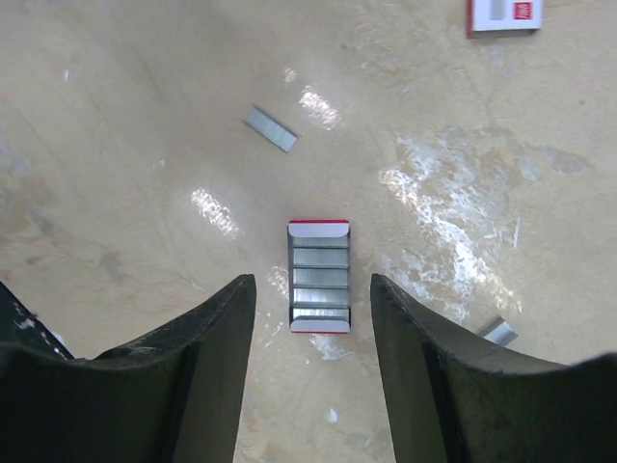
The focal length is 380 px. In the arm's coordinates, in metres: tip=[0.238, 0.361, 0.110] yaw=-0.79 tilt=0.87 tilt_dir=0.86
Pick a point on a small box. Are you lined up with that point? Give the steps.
Small box: pixel (506, 16)
Where the gripper would land if it went straight down: (327, 263)
Offset right in the picture ≈ 0.106 m
Offset up in the picture ≈ 0.145 m
Picture right, in the arm's axes = (cos(yaw), sin(yaw)) = (cos(-0.79), sin(-0.79)) = (0.704, -0.710)
Picture up, in the arm's axes = (-sin(yaw), cos(yaw)) = (0.710, 0.704)
Move = offset right × picture right + offset up × picture up = 0.106 × (0.704, -0.710) + 0.145 × (0.710, 0.704) = (0.178, 0.027) m
New position = tip + move = (0.238, 0.361) + (0.178, 0.027) = (0.416, 0.388) m
Distance to move = √(0.178² + 0.027²) = 0.180 m
Lined up (within 0.02 m)? 0.180 ≥ 0.02, so no
